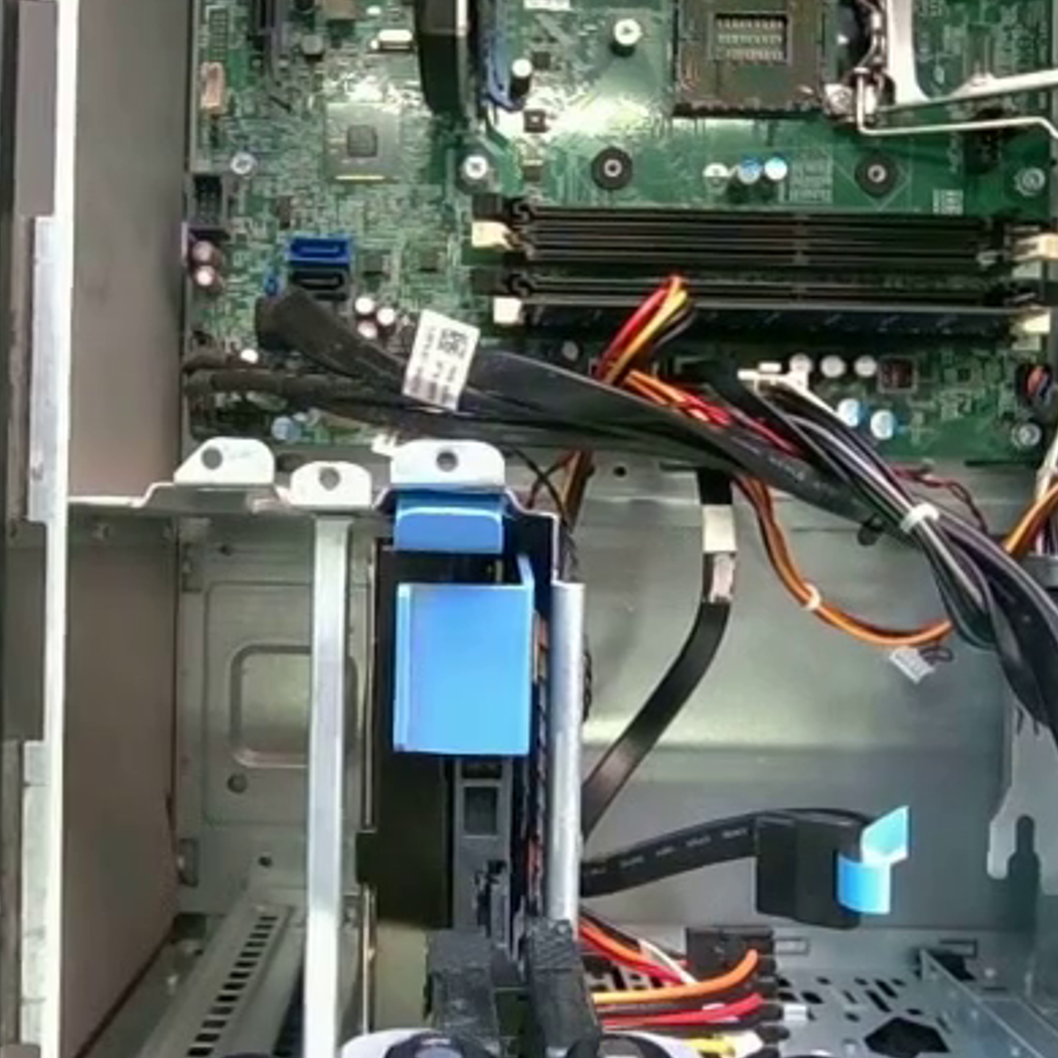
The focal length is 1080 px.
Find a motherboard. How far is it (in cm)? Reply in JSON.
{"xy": [500, 104], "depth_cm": 30.4}
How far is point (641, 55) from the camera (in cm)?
30.4
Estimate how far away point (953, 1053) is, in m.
0.26
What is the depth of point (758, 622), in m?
0.32
